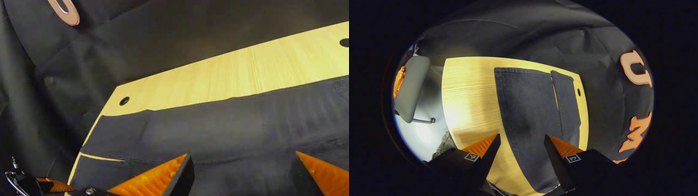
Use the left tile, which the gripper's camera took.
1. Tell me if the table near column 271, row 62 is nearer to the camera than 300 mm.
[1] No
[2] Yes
[1]
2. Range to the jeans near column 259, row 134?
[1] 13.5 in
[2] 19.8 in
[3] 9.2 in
[1]
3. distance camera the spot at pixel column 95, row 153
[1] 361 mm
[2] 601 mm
[2]
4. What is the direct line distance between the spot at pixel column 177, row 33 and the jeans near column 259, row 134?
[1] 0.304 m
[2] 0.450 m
[2]
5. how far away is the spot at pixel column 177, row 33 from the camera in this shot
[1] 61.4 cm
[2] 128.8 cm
[1]
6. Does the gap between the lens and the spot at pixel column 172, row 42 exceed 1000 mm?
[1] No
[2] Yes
[1]
